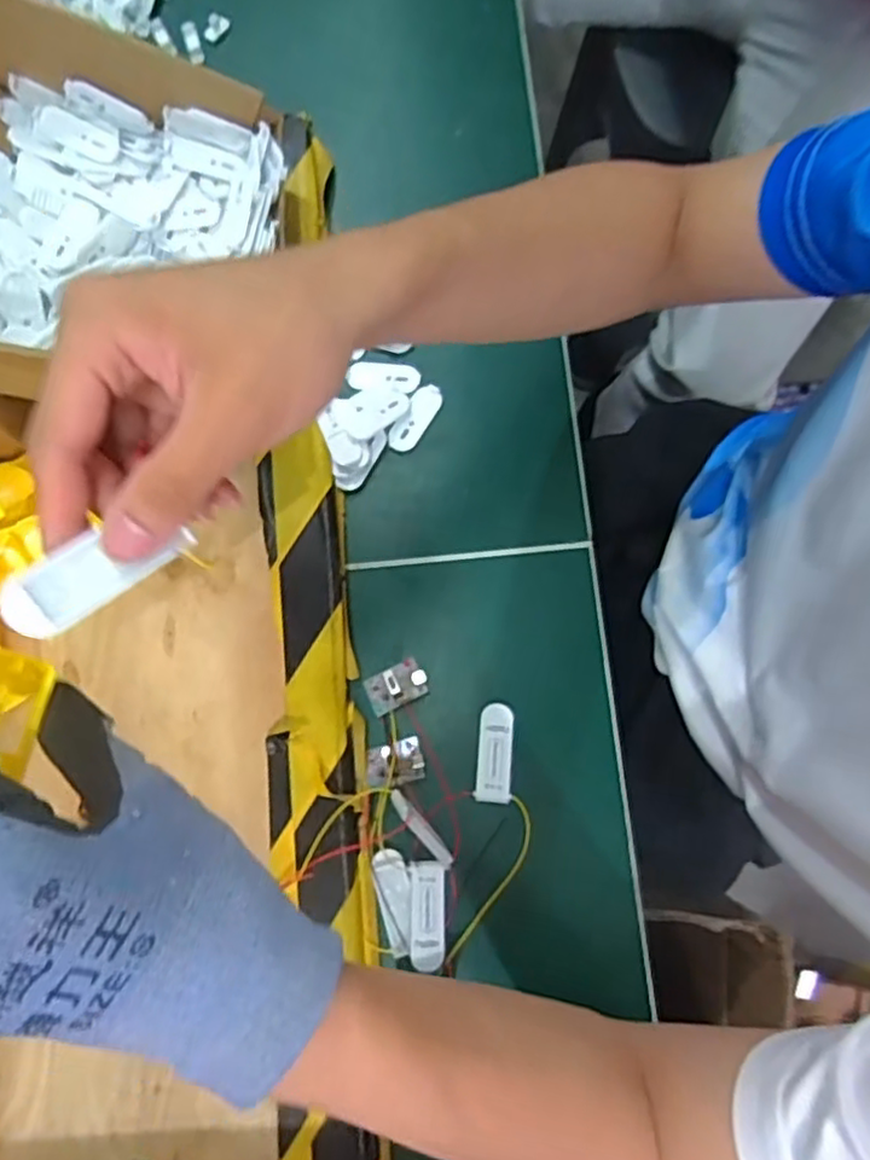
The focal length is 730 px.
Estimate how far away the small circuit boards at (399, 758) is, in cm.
44.1
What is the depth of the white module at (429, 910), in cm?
42.0
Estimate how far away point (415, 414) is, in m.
0.489
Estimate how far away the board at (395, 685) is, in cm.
45.3
